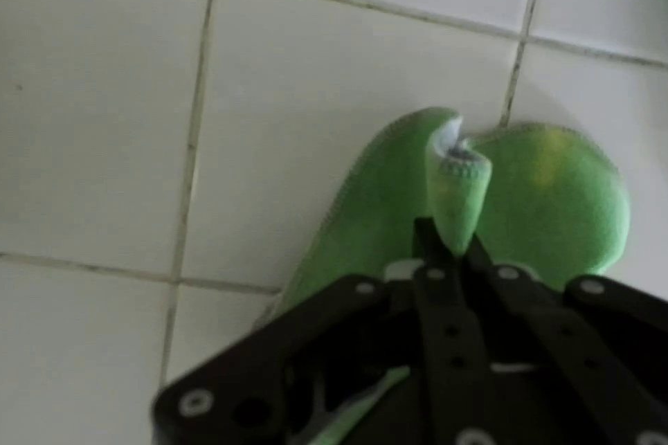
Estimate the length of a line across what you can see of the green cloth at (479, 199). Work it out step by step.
True size ≈ 11.2 cm
Edge pixels: (328, 213), (624, 187)
Apparent size = √((624 - 328)² + (213 - 187)²) = 297 px
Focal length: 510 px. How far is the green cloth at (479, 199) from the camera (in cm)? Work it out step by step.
Depth = focal length × true size / apparent size = 510 × 11.2 / 297 = 19.2 cm
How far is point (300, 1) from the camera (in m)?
0.18
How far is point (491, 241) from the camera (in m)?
0.18
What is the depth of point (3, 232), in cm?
18.2
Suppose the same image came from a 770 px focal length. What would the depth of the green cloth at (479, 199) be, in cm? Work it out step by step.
Depth = focal length × true size / apparent size = 770 × 11.2 / 297 = 29.0 cm
